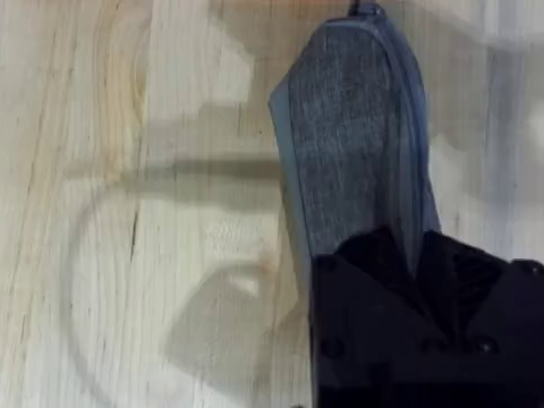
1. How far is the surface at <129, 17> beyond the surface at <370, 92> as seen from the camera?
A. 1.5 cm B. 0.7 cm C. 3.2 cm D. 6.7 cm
D. 6.7 cm
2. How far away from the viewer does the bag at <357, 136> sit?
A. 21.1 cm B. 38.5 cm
A. 21.1 cm
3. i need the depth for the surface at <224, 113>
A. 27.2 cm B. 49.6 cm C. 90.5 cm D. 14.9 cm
A. 27.2 cm
